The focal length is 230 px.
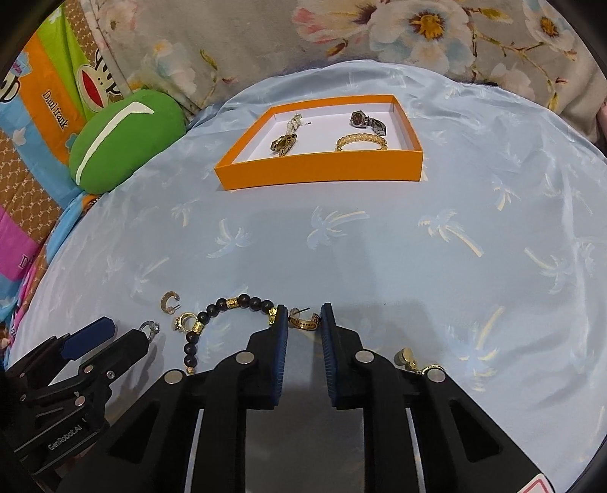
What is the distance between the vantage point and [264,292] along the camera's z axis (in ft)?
0.496

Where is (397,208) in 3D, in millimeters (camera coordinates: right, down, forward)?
(74, -38, 176)

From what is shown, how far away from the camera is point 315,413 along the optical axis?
0.319 feet

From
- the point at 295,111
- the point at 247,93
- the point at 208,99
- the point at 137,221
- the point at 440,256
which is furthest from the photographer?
the point at 208,99

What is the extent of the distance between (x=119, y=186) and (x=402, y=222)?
0.574m

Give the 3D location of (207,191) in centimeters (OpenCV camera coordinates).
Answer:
(-11.8, -7.7, 25.9)

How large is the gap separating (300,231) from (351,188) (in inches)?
2.58

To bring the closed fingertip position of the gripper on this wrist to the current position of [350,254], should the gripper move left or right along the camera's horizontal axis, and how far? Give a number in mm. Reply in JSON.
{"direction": "right", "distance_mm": 30}

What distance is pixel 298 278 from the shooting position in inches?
6.02

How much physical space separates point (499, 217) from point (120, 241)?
0.424 metres

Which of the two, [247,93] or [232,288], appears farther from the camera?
[247,93]

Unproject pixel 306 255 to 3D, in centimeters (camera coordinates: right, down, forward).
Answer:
(0.1, 0.0, 16.4)

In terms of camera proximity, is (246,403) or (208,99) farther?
(208,99)

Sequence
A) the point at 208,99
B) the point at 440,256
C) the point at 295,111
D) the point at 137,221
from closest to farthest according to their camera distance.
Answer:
the point at 440,256 < the point at 137,221 < the point at 295,111 < the point at 208,99

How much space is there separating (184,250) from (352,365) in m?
0.182

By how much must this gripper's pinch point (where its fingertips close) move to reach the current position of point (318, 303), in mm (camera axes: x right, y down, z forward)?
(7, -7, 9)

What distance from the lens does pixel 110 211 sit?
0.324 meters

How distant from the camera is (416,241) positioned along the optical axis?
0.152 m

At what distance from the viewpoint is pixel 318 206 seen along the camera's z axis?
196mm

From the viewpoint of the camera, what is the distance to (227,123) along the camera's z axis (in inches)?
15.87

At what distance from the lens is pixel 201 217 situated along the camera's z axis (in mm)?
226

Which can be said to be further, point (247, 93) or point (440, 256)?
point (247, 93)

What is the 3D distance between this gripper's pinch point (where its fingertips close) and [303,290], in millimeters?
22

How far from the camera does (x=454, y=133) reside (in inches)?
9.37

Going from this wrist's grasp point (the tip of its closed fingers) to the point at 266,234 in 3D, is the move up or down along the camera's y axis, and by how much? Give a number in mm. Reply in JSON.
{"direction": "up", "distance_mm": 53}

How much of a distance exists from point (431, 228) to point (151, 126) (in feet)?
2.018

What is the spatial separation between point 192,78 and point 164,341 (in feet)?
1.985
